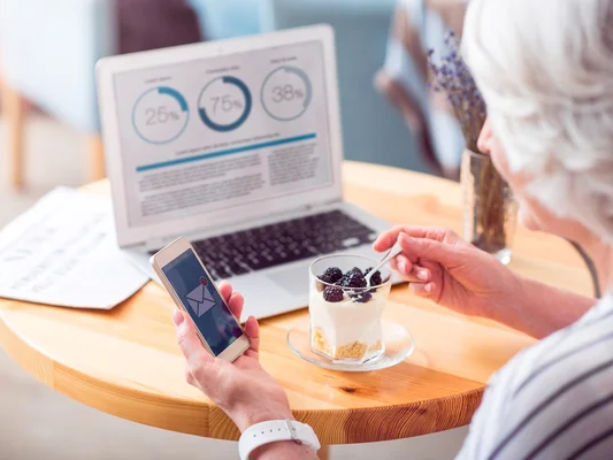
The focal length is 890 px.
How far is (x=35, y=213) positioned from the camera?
148cm

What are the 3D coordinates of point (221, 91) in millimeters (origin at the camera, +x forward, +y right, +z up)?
(1424, -136, 221)

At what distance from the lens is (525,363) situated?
76 cm

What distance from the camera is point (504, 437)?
752 mm

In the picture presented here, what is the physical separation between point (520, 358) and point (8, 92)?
294cm

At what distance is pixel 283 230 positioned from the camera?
56.4 inches

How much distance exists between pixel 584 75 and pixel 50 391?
1.85 meters

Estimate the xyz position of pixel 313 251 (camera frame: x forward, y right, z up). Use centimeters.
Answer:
(136, 1, -3)

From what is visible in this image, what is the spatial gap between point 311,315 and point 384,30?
5.90 feet

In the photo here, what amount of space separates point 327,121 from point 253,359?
585 millimetres

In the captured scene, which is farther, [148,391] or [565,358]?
[148,391]

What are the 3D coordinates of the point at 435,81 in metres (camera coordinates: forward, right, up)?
(1.45, 0.21, 0.24)

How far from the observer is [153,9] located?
146 inches

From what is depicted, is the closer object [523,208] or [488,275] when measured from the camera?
[523,208]

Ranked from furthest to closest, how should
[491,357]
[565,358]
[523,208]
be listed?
[491,357]
[523,208]
[565,358]

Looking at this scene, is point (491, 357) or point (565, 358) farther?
point (491, 357)

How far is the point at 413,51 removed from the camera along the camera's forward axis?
8.68ft

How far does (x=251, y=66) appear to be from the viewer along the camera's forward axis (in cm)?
144

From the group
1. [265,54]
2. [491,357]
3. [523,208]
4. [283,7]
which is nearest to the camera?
[523,208]

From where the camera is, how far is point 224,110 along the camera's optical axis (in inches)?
56.3

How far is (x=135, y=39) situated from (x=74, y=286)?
2.63 metres

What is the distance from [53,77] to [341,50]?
947mm

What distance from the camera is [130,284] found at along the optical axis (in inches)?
49.9
